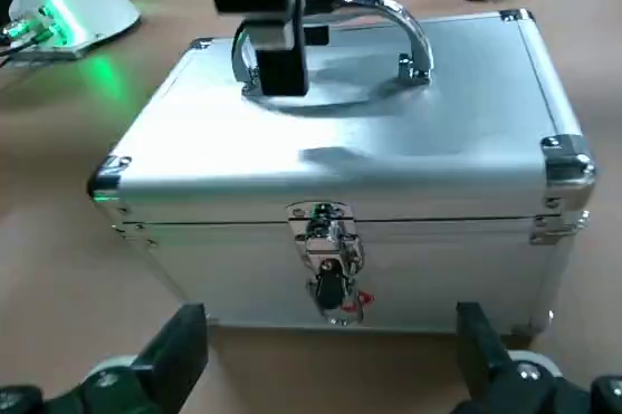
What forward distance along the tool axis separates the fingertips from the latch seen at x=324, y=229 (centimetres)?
about 5.5 cm
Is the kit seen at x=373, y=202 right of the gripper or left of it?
right
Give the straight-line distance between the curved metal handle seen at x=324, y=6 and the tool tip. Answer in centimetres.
about 14.6 cm
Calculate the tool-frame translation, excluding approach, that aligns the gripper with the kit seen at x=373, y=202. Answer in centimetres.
right: 1.5 cm; up: 3.0 cm
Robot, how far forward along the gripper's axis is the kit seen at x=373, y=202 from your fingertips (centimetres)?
about 4.6 cm
